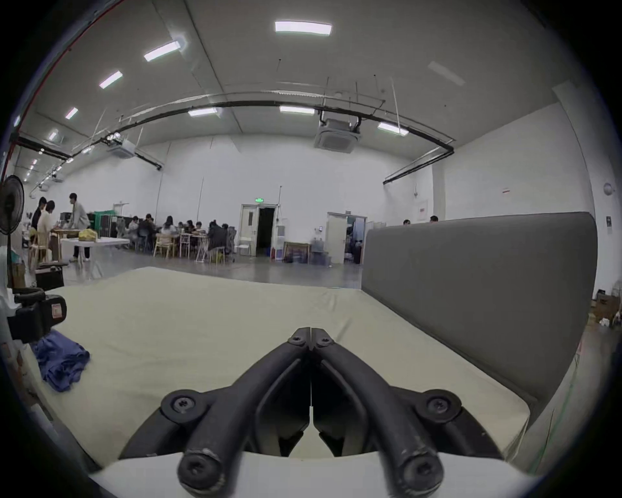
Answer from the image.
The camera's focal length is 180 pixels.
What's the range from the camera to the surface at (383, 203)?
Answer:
7.61 meters
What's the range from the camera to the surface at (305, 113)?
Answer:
5.38 meters
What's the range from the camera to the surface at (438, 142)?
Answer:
3.56 meters
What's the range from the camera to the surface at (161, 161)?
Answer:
6.26 meters
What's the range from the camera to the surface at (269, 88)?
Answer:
3.95 meters
